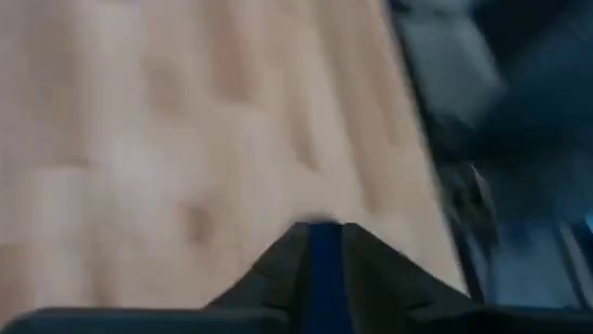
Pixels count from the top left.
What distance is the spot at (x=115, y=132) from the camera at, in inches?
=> 10.7
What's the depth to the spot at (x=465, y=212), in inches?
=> 13.8
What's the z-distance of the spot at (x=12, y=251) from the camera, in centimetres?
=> 22.7
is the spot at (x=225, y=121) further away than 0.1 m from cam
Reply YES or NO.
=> YES
